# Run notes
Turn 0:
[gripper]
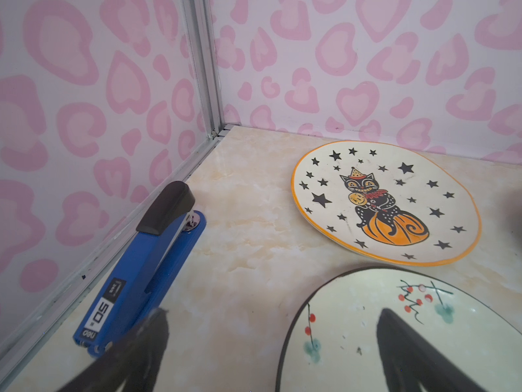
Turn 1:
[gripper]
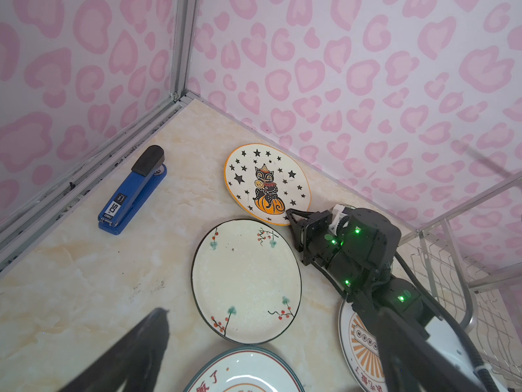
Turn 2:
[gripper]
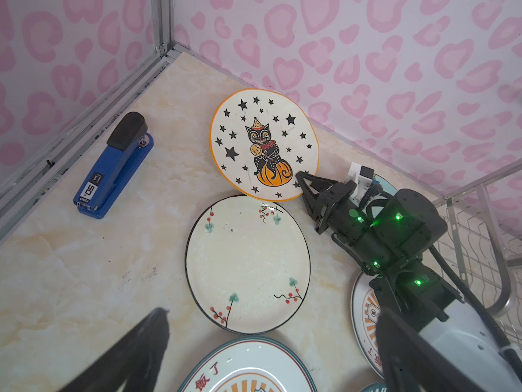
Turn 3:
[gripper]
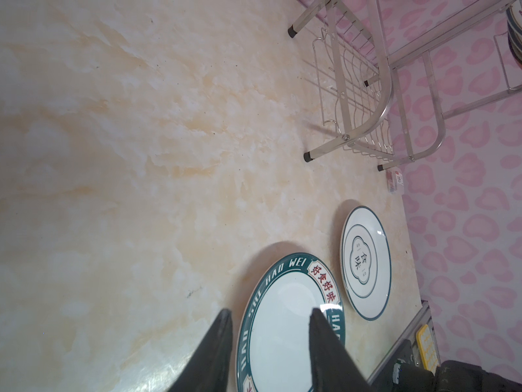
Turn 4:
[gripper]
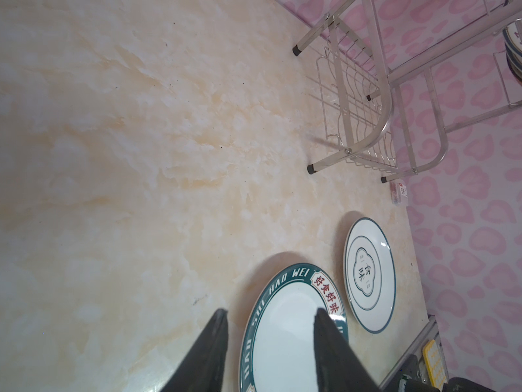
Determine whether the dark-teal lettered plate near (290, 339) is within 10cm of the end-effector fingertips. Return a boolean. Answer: False
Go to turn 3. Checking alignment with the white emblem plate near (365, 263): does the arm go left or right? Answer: Right.
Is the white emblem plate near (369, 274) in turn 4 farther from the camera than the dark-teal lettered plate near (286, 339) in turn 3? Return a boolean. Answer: True
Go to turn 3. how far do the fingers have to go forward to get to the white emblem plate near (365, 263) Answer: 28.5cm.
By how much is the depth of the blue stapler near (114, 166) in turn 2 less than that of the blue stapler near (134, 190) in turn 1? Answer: 4.7cm.
